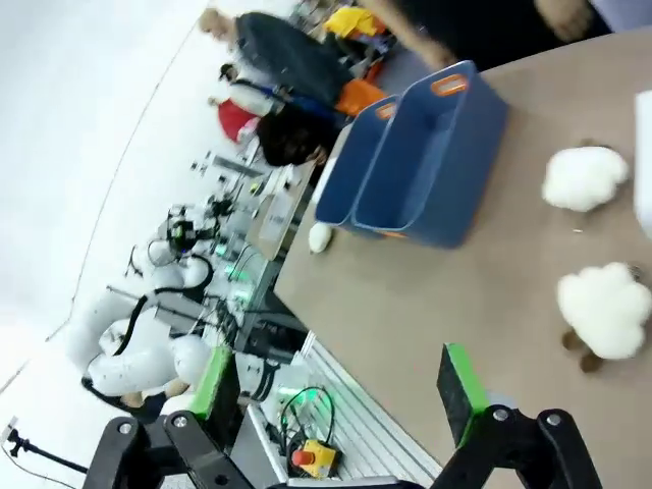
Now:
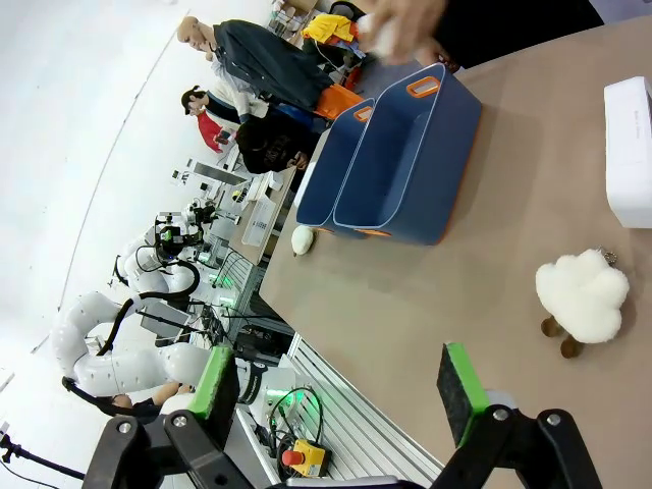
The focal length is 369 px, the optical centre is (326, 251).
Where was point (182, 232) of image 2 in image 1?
[196, 227]
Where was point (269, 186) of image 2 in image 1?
[287, 181]
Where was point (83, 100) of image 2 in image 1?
[102, 90]
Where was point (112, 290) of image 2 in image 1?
[127, 282]
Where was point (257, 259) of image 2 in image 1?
[273, 254]
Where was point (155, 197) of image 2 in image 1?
[173, 188]
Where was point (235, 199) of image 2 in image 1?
[253, 192]
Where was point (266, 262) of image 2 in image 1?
[282, 257]
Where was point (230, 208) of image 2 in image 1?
[248, 201]
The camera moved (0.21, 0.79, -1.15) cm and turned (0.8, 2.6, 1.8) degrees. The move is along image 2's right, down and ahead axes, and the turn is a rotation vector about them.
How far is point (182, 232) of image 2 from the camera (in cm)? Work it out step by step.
Match in image 1: (196, 227)
Lens distortion: too large to triangulate
Depth ~ 109.8 cm
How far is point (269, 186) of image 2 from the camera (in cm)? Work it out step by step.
Match in image 1: (287, 181)
Lens distortion: small
Without the rotation = (287, 181) rotated by (-0.8, -2.6, -1.8) degrees = (268, 187)
Shift in x = 268 - 269 = -1 px, too small to triangulate
Depth ~ 225.4 cm
